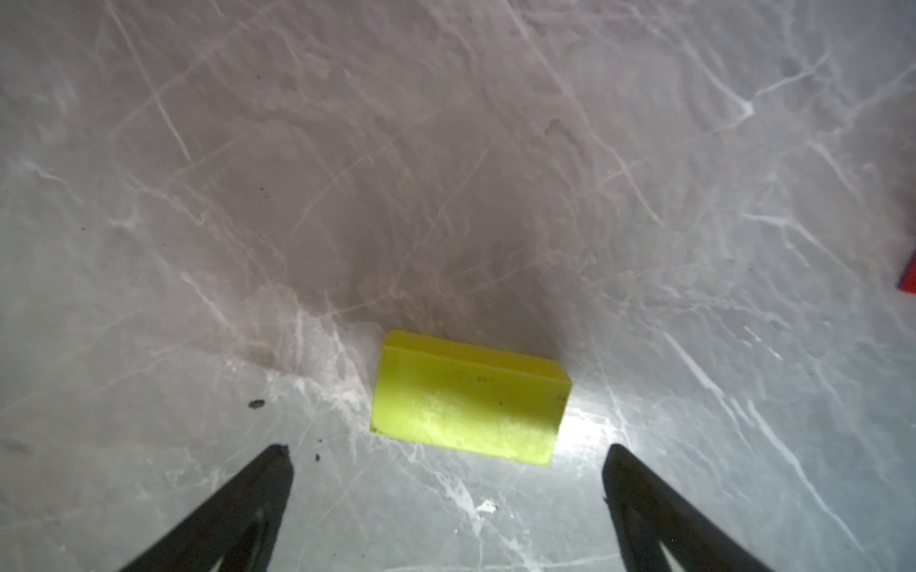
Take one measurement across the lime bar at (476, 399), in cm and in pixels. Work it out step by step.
Real size ≈ 5.9 cm
Opposite edges: (377, 380), (561, 416)
Size in pixels = √((561 - 377)² + (416 - 380)²) = 187 px
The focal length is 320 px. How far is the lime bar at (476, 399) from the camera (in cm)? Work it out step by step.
Depth = focal length × real size / size in pixels = 320 × 5.9 / 187 = 10.1 cm
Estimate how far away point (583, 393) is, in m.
0.116
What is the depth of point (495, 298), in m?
0.109
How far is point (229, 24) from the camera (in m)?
0.093
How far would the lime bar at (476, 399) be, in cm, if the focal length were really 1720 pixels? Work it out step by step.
Depth = focal length × real size / size in pixels = 1720 × 5.9 / 187 = 54.3 cm
